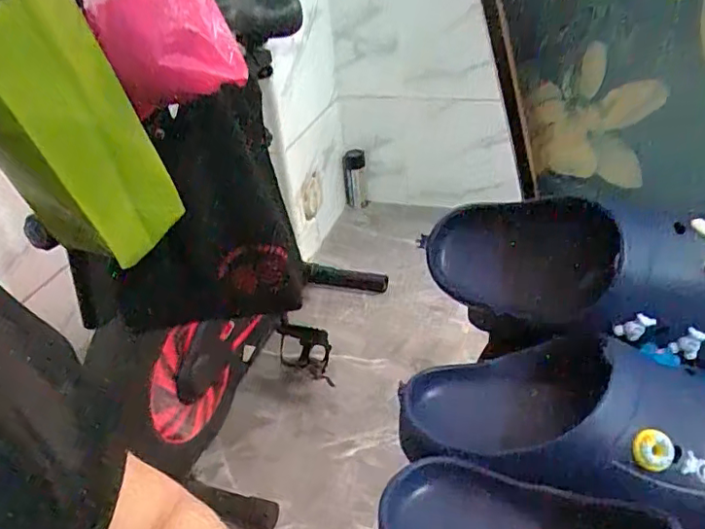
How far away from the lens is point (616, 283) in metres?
0.42

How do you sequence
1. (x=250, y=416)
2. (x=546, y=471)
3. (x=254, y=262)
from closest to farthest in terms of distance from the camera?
(x=546, y=471), (x=254, y=262), (x=250, y=416)

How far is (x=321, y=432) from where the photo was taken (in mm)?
1185

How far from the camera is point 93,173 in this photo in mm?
515

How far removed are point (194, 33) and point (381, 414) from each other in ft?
2.91

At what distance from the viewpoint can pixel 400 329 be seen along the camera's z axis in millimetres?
1423

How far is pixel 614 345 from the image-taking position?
40.7cm

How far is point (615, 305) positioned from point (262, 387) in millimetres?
970

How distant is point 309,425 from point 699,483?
927 millimetres

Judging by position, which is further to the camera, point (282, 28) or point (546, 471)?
point (282, 28)

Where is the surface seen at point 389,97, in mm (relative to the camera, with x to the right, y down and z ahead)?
(124, -563, 1917)

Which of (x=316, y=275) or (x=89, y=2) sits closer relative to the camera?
(x=89, y=2)

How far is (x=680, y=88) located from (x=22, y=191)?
24.28 inches

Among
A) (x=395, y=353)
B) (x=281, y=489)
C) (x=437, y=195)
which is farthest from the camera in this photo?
(x=437, y=195)

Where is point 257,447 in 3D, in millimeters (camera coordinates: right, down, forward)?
(-190, 365, 1132)

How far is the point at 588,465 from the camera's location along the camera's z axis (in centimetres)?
34.9

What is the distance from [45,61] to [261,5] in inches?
31.19

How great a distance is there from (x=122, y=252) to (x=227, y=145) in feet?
0.54

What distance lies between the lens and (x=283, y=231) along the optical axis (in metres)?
0.73

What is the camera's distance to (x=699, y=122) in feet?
1.76

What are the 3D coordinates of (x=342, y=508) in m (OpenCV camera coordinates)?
(-0.018, 0.443, 1.033)

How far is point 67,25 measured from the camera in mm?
454

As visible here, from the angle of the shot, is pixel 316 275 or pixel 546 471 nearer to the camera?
pixel 546 471
